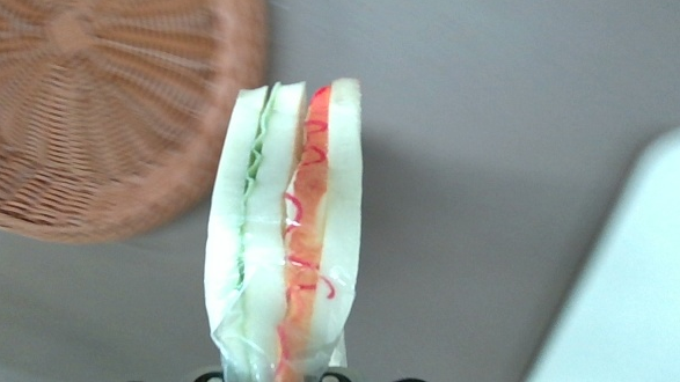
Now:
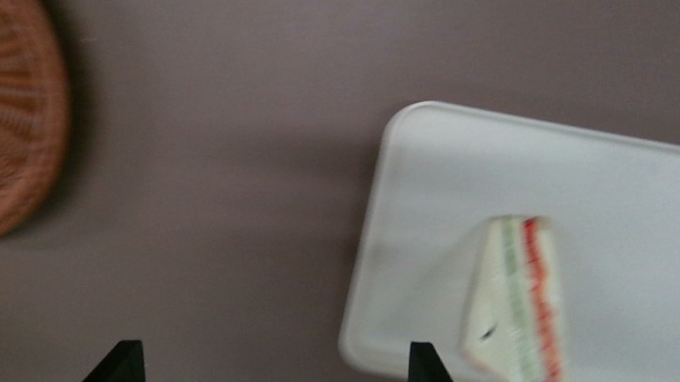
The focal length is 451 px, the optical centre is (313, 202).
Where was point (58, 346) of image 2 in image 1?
[162, 366]
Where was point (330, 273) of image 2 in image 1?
[520, 326]
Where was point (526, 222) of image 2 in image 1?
out of view
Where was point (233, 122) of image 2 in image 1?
[444, 130]
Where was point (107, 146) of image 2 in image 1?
hidden
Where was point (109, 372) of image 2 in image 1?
on the gripper
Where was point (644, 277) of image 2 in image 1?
out of view
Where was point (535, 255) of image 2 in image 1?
out of view
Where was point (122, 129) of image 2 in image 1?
hidden
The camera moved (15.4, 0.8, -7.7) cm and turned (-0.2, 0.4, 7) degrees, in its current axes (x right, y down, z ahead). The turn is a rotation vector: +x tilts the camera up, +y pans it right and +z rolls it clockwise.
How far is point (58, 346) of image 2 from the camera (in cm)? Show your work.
Match in image 1: (162, 366)
Lens distortion: small
Corrected for the turn = (162, 366) rotated by (0.2, -0.4, -7) degrees = (180, 382)
Shift in x = 180 − 58 = 122 px
Pixels from centre = 180 − 313 = -133 px
Depth = (focal length × move right − pixels from centre × move ahead) ÷ shift = (451 × 15.4 − (-133) × (-7.7)) ÷ 122 = (6945.4 − 1024.1) ÷ 122 = 5921.3 ÷ 122 = 48.5 cm
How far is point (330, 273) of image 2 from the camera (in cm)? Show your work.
Match in image 1: (520, 326)
Lens distortion: small
Corrected for the turn = (520, 326) rotated by (0.2, -0.4, -7) degrees = (529, 298)
Shift in x = 529 − 330 = 199 px
Pixels from centre = 529 − 313 = 216 px
Depth = (focal length × move right − pixels from centre × move ahead) ÷ shift = (451 × 15.4 − 216 × (-7.7)) ÷ 199 = (6945.4 − (-1663.2)) ÷ 199 = 8608.6 ÷ 199 = 43.3 cm
